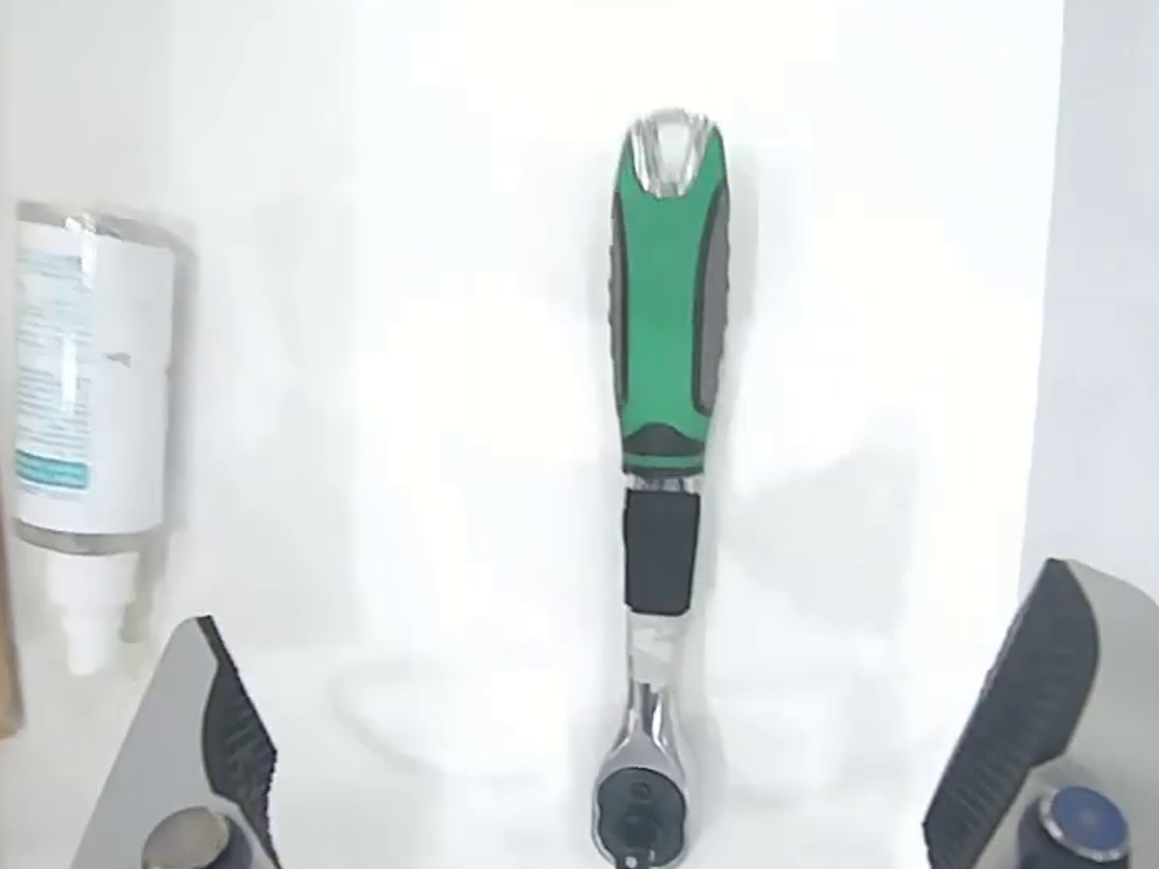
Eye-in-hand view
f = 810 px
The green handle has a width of three centimetres.
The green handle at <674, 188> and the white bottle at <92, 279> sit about sixteen centimetres from each other.
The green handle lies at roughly nineteen centimetres from the camera.
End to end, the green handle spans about nine centimetres.
